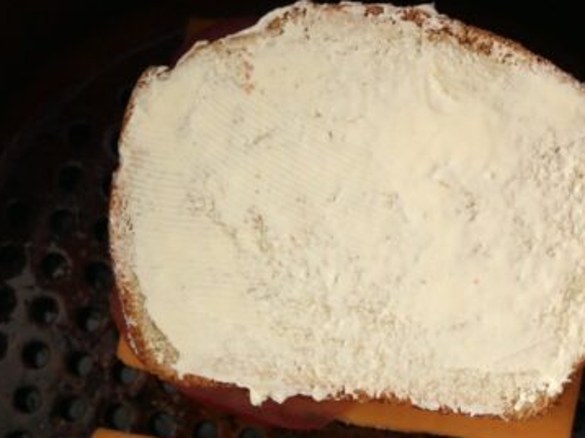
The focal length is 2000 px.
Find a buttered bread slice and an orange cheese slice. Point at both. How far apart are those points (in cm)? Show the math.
Buttered bread slice: at (371, 214), depth ≈ 43.9 cm
Orange cheese slice: at (453, 424), depth ≈ 46.3 cm
Offset in the image plane ≈ 5.0 cm
Depth offset = 46.3 - 43.9 = 2.4 cm
Total distance = √(offset in the image plane² + depth offset²) = √(5.0² + 2.4²) = 5.5 cm
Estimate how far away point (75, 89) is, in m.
0.481
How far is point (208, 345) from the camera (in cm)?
44.6
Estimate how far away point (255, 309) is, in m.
0.444
